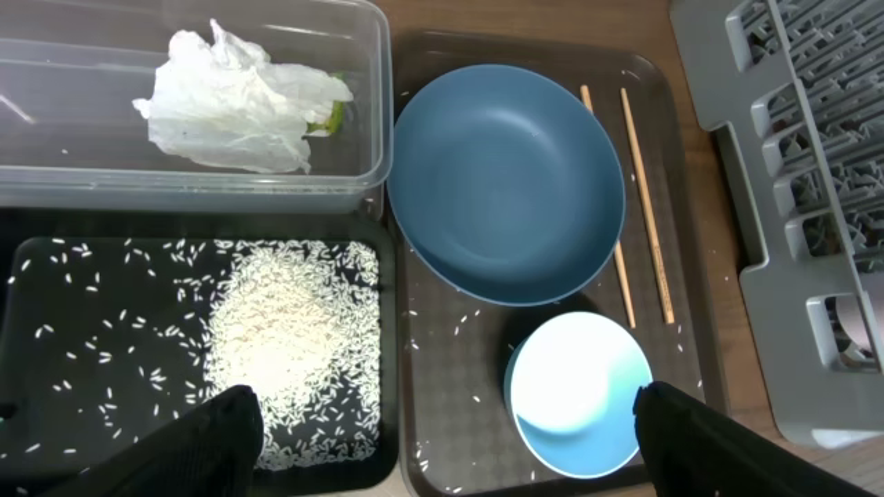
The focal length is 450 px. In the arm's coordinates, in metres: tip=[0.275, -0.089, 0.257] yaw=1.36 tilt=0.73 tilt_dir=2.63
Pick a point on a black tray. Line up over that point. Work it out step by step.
Black tray: pixel (50, 427)
Spot straight below the gripper: (353, 371)
Gap right in the picture ≈ -0.191 m
Gap up in the picture ≈ -0.035 m
Picture right, in the arm's axes = (cos(yaw), sin(yaw)) = (cos(1.36), sin(1.36)) = (0.209, 0.978)
Picture up, in the arm's axes = (-sin(yaw), cos(yaw)) = (-0.978, 0.209)
Move = gap right × picture right + gap up × picture up = -0.191 × (0.209, 0.978) + (-0.035) × (-0.978, 0.209) = (-0.006, -0.194) m
New position = tip + move = (0.275, -0.089) + (-0.006, -0.194) = (0.269, -0.283) m
Distance to move = √((-0.006)² + (-0.194)²) = 0.194 m
Lined up before moving (within 0.02 m)? 0.194 ≥ 0.02, so no
